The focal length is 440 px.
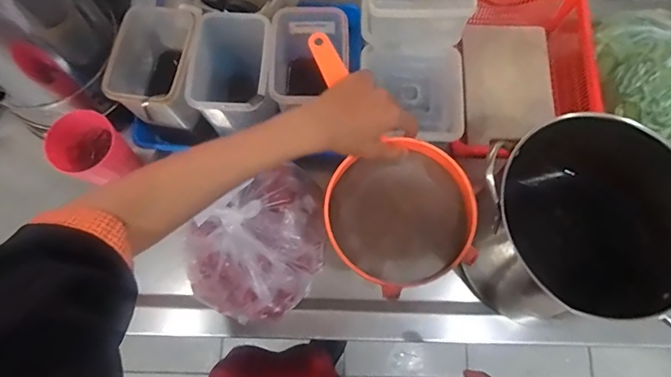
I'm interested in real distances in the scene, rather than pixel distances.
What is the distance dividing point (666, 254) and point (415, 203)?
1.291 feet

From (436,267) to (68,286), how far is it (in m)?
0.37

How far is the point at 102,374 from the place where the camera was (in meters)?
0.31

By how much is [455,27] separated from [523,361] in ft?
3.87

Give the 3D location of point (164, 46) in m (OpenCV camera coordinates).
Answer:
(-0.278, -0.230, 0.714)

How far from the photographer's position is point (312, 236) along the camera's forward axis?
0.65 meters

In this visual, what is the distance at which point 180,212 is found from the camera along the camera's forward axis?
1.364 feet

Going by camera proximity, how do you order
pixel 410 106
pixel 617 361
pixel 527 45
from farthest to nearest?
pixel 617 361 → pixel 527 45 → pixel 410 106

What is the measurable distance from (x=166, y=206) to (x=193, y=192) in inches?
1.07

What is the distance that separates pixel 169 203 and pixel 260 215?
0.23 m

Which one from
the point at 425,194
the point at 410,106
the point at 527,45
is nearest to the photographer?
the point at 425,194

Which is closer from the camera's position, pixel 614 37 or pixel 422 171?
pixel 422 171

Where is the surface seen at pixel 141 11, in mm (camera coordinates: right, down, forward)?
(-282, -257, 639)

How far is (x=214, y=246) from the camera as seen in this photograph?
608 millimetres

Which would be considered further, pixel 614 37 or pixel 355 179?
pixel 614 37

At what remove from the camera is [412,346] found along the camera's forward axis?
1.53 metres

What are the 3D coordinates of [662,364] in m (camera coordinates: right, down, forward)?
(1.063, 0.574, 1.430)

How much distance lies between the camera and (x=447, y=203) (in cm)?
53.0

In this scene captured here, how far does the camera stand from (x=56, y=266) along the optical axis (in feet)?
1.04

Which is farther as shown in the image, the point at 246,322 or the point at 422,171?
the point at 246,322

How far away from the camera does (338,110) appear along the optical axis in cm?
47.6

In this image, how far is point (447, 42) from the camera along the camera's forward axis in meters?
0.63

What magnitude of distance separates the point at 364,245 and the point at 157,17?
0.47 m
